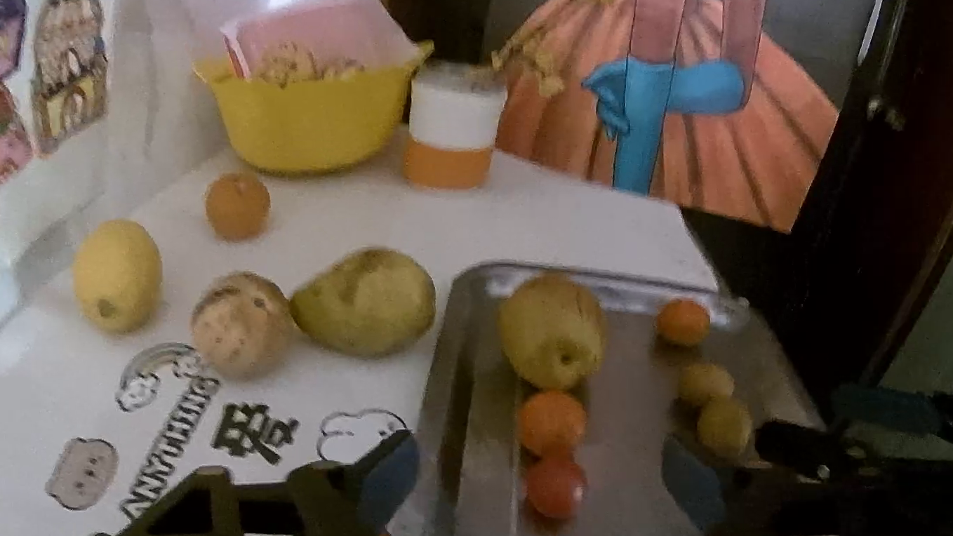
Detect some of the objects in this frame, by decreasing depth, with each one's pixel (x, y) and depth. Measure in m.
white and orange cup: [456, 111], 0.393 m
yellow plastic basket: [317, 126], 0.364 m
orange fruit: [681, 322], 0.300 m
orange fruit: [237, 205], 0.298 m
brown round fruit: [699, 383], 0.256 m
green pear: [551, 329], 0.235 m
brown round fruit: [725, 426], 0.232 m
green pear: [374, 302], 0.227 m
orange fruit: [547, 421], 0.214 m
small yellow-green fruit: [117, 269], 0.193 m
red tomato: [556, 485], 0.192 m

